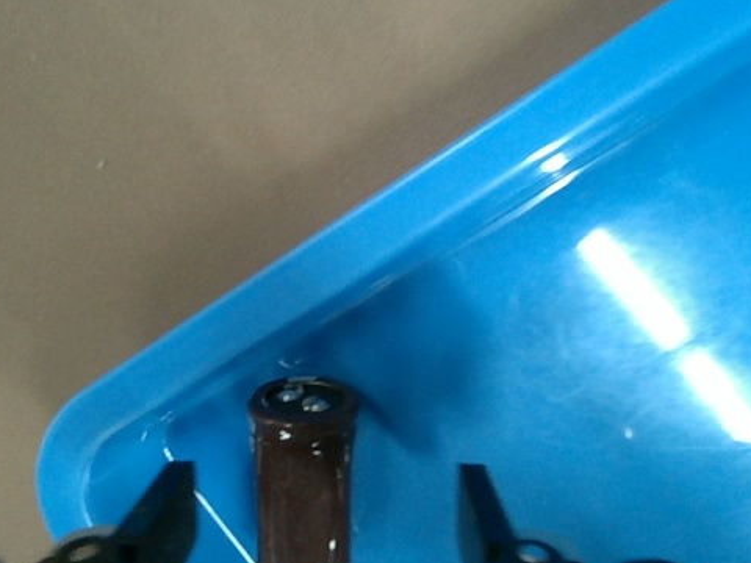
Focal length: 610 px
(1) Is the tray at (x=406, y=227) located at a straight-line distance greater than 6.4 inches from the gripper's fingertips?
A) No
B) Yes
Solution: A
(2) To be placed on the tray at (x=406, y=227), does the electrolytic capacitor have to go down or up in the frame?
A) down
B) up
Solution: B
